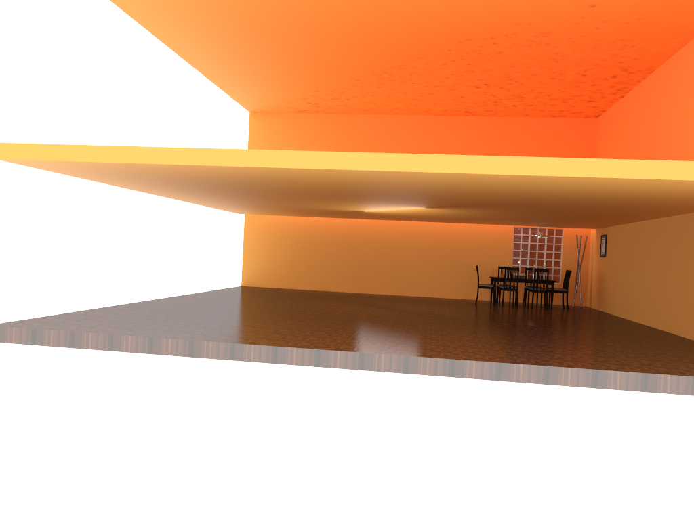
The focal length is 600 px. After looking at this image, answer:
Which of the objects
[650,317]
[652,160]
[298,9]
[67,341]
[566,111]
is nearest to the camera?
[652,160]

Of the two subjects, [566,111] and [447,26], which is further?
[566,111]

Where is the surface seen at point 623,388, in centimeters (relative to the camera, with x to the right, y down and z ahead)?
(245, 115, 533)

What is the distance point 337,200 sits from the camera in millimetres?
9111

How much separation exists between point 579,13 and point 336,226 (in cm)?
756

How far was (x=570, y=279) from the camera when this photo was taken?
13.5 m

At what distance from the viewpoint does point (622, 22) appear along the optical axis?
26.4ft

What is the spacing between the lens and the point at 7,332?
6.15 m

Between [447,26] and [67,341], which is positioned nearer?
[67,341]

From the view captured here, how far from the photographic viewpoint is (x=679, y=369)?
560 centimetres

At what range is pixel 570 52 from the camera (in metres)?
9.27

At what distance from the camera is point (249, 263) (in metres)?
14.5

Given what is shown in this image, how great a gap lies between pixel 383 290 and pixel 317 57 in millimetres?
5853

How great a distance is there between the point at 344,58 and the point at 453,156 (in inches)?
208

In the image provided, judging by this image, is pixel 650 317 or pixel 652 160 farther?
pixel 650 317

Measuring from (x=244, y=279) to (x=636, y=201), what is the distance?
9.51 meters

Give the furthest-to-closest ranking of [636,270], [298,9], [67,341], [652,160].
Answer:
[636,270] → [298,9] → [67,341] → [652,160]

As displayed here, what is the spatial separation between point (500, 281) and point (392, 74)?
15.4ft

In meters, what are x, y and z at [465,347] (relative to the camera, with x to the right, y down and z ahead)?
(1.25, 0.92, 6.34)

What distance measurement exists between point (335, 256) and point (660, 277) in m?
7.10

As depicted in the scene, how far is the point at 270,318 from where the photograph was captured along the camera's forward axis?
8.05 meters

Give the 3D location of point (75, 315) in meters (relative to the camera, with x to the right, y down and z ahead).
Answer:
(-3.33, 0.68, 7.38)

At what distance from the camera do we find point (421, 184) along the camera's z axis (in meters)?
6.53
